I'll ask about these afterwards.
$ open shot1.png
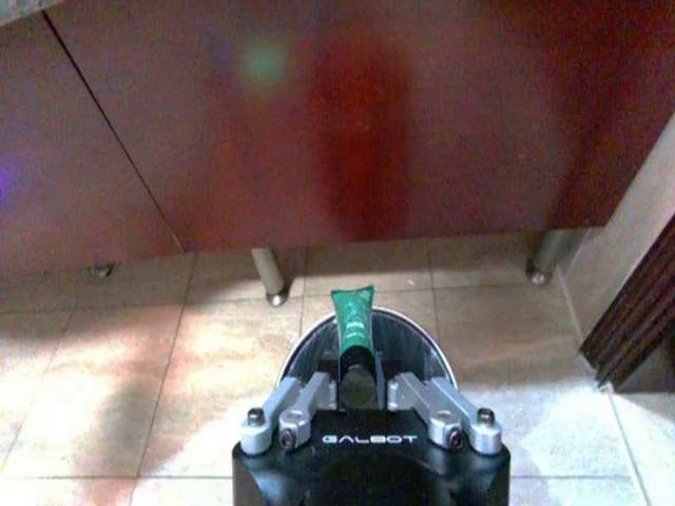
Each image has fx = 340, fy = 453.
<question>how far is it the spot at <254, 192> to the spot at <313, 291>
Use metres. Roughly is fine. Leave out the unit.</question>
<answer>0.32</answer>
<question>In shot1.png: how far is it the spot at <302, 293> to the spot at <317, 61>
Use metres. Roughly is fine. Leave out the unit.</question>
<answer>0.48</answer>
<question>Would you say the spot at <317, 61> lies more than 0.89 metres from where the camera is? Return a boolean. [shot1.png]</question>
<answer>false</answer>
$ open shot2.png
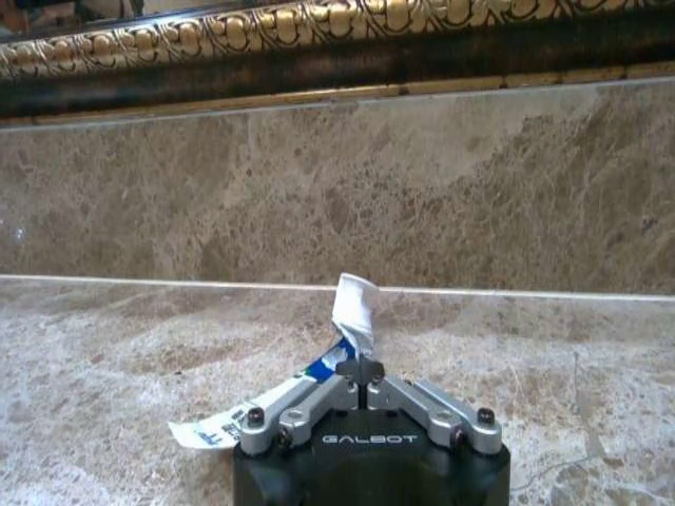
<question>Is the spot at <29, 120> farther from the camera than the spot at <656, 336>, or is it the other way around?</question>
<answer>spot at <29, 120></answer>
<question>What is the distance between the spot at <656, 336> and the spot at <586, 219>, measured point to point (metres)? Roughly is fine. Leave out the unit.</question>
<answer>0.07</answer>
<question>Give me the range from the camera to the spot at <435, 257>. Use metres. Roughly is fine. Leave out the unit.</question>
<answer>0.28</answer>
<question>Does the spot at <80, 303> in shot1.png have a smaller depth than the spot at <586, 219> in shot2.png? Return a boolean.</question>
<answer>false</answer>
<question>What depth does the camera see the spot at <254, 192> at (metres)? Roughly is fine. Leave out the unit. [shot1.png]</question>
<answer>0.55</answer>
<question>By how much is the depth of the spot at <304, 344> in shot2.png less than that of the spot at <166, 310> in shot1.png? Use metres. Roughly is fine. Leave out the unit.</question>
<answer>0.60</answer>
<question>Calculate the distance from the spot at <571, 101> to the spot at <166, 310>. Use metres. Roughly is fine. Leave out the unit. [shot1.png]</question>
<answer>0.88</answer>
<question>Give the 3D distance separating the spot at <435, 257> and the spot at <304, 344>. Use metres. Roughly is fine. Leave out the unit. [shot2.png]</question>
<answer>0.12</answer>
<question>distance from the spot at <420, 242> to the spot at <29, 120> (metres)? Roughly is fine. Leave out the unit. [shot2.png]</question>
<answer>0.38</answer>
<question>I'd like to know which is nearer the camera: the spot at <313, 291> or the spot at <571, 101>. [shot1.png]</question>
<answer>spot at <571, 101></answer>
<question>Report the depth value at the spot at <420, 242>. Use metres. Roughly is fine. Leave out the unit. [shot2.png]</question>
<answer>0.28</answer>
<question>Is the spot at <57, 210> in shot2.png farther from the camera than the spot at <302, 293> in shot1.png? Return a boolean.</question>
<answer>false</answer>
